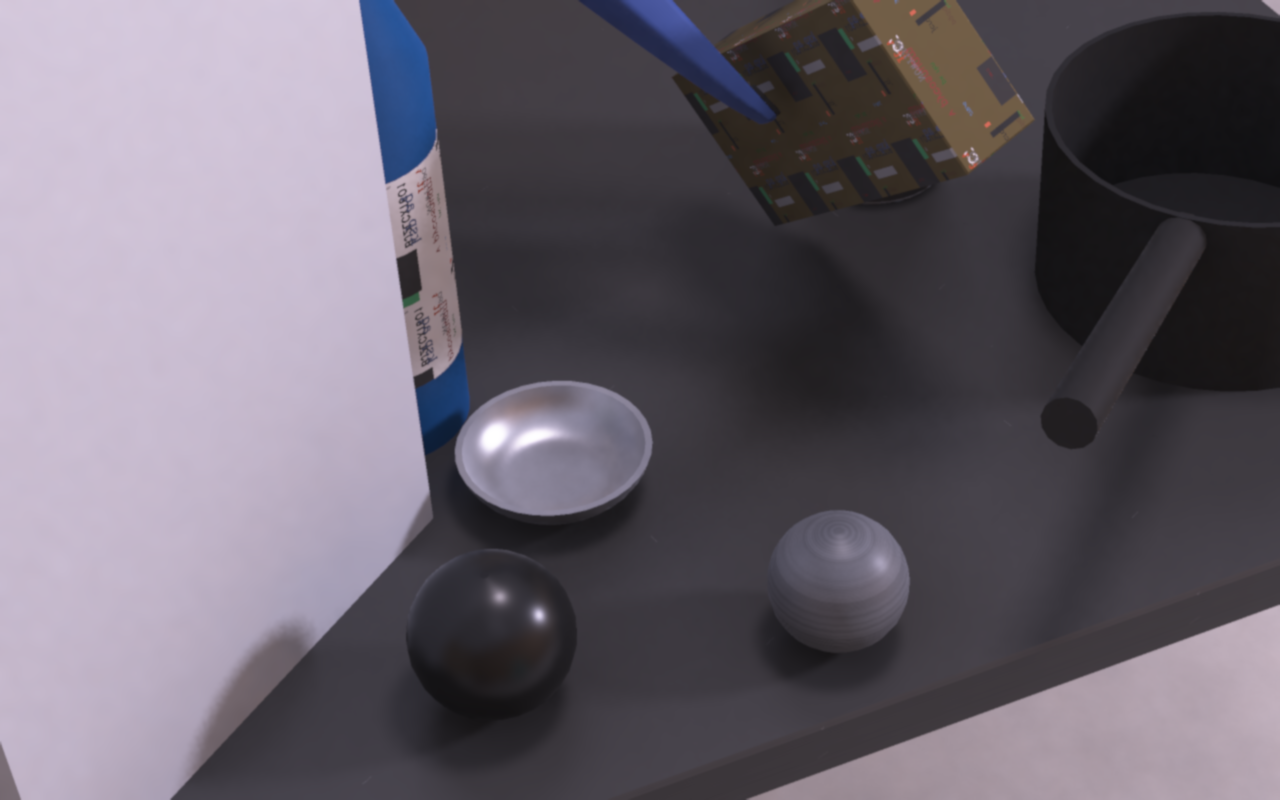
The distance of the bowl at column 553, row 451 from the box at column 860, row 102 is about 21 cm.
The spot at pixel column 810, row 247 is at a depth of 111 cm.
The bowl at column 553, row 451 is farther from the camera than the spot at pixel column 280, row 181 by 20 cm.
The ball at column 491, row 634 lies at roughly 84 cm from the camera.
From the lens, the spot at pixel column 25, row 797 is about 78 cm away.
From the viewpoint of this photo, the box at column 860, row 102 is 92 cm away.
